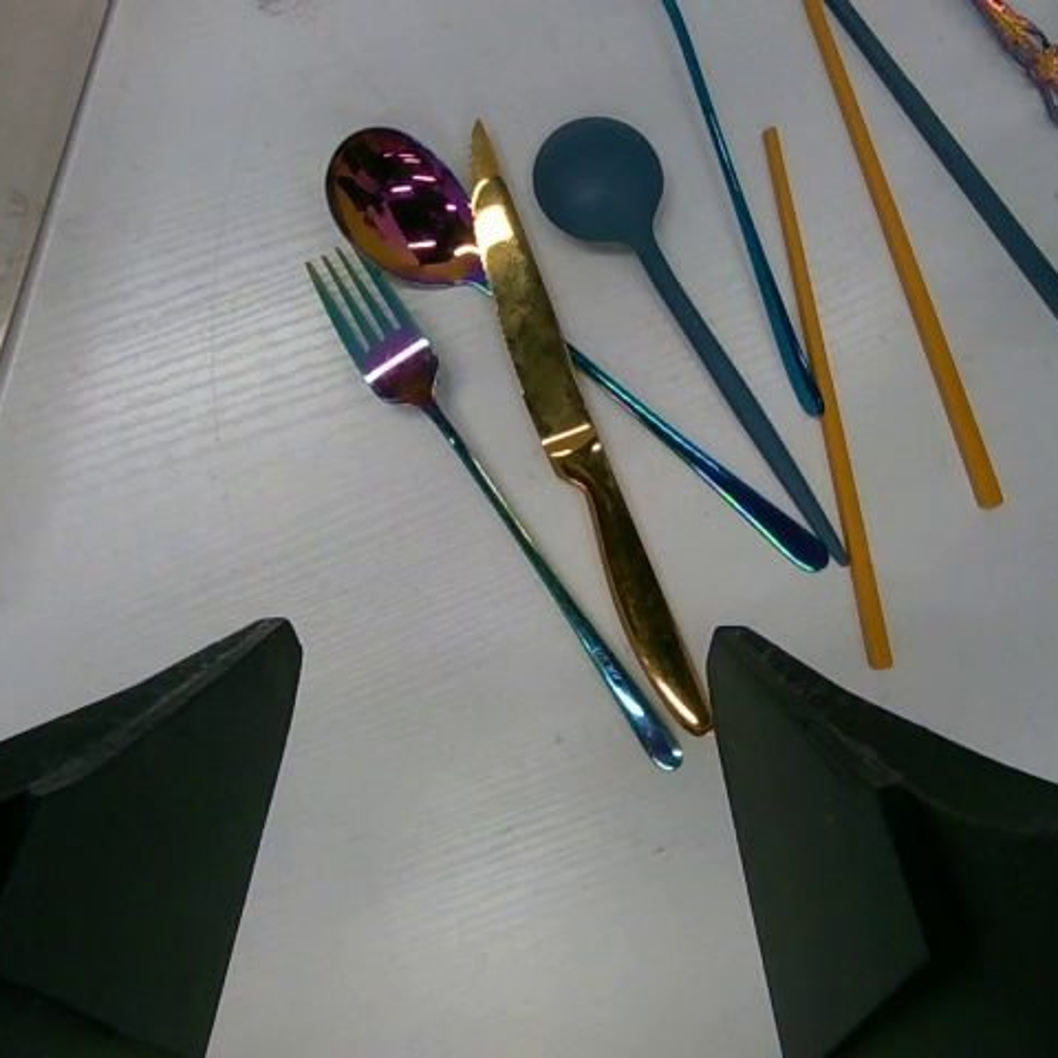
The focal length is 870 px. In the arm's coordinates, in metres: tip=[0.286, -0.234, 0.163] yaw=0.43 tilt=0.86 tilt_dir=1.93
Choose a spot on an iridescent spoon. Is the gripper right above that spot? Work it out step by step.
Iridescent spoon: at (397, 203)
Spot straight below the gripper: (485, 581)
Offset right in the picture ~ -0.027 m
Offset up in the picture ~ 0.117 m
Picture right, in the arm's axes = (cos(yaw), sin(yaw)) = (cos(0.43), sin(0.43)) = (0.909, 0.417)
Picture up, in the arm's axes = (-sin(yaw), cos(yaw)) = (-0.417, 0.909)
Move = offset right * picture right + offset up * picture up = -0.027 * (0.909, 0.417) + 0.117 * (-0.417, 0.909) = (-0.073, 0.095) m
New position = tip + move = (0.286, -0.234) + (-0.073, 0.095) = (0.213, -0.139) m
Length of the move = sqrt((-0.073)**2 + 0.095**2) = 0.120 m
Lined up (within 0.02 m)? 0.120 >= 0.02, so no
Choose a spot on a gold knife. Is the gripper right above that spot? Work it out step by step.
Gold knife: at (530, 325)
Spot straight below the gripper: (485, 581)
Offset right in the picture ~ 0.015 m
Offset up in the picture ~ 0.085 m
Picture right, in the arm's axes = (cos(yaw), sin(yaw)) = (cos(0.43), sin(0.43)) = (0.909, 0.417)
Picture up, in the arm's axes = (-sin(yaw), cos(yaw)) = (-0.417, 0.909)
Move = offset right * picture right + offset up * picture up = 0.015 * (0.909, 0.417) + 0.085 * (-0.417, 0.909) = (-0.022, 0.084) m
New position = tip + move = (0.286, -0.234) + (-0.022, 0.084) = (0.264, -0.150) m
Length of the move = sqrt((-0.022)**2 + 0.084**2) = 0.087 m
Lined up (within 0.02 m)? 0.087 >= 0.02, so no
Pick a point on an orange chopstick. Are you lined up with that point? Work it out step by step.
Orange chopstick: at (838, 457)
Spot straight below the gripper: (485, 581)
Offset right in the picture ~ 0.119 m
Offset up in the picture ~ 0.042 m
Picture right, in the arm's axes = (cos(yaw), sin(yaw)) = (cos(0.43), sin(0.43)) = (0.909, 0.417)
Picture up, in the arm's axes = (-sin(yaw), cos(yaw)) = (-0.417, 0.909)
Move = offset right * picture right + offset up * picture up = 0.119 * (0.909, 0.417) + 0.042 * (-0.417, 0.909) = (0.091, 0.088) m
New position = tip + move = (0.286, -0.234) + (0.091, 0.088) = (0.377, -0.146) m
Length of the move = sqrt(0.091**2 + 0.088**2) = 0.127 m
Lined up (within 0.02 m)? 0.127 >= 0.02, so no
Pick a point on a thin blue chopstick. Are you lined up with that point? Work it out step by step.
Thin blue chopstick: at (1010, 232)
Spot straight below the gripper: (485, 581)
Offset right in the picture ~ 0.177 m
Offset up in the picture ~ 0.118 m
Picture right, in the arm's axes = (cos(yaw), sin(yaw)) = (cos(0.43), sin(0.43)) = (0.909, 0.417)
Picture up, in the arm's axes = (-sin(yaw), cos(yaw)) = (-0.417, 0.909)
Move = offset right * picture right + offset up * picture up = 0.177 * (0.909, 0.417) + 0.118 * (-0.417, 0.909) = (0.112, 0.181) m
New position = tip + move = (0.286, -0.234) + (0.112, 0.181) = (0.398, -0.053) m
Length of the move = sqrt(0.112**2 + 0.181**2) = 0.213 m
Lined up (within 0.02 m)? 0.213 >= 0.02, so no
